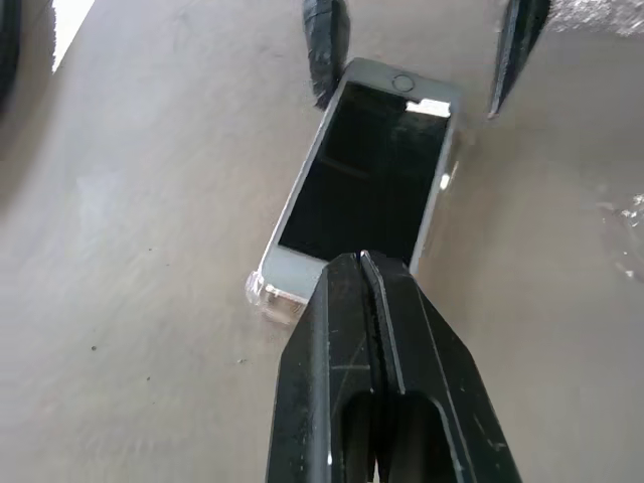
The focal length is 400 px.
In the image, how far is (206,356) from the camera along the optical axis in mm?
153

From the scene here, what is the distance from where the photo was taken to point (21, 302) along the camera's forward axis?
168 millimetres

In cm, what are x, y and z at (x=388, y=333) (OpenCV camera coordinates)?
(1.1, 1.5, 6.4)

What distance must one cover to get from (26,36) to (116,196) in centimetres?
15.8

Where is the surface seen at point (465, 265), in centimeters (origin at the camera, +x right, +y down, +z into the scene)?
(5.9, 1.0, 16.4)

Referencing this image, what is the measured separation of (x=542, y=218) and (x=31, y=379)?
219 mm

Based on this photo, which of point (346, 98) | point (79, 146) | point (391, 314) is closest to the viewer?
point (391, 314)

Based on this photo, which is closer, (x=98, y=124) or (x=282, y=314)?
(x=282, y=314)

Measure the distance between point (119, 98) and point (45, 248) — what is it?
0.10 metres

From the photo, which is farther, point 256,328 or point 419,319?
point 256,328

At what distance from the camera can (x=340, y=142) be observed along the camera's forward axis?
16.6 centimetres

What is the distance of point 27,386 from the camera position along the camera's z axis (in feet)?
0.49

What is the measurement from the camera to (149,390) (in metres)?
0.15

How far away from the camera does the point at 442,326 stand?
6.7 centimetres

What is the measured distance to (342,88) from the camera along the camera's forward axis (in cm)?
17.6

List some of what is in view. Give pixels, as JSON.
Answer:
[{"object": "clear plastic phone case", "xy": [264, 290]}]

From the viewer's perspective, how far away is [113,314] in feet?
0.54

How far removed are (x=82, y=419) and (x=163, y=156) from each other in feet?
0.41
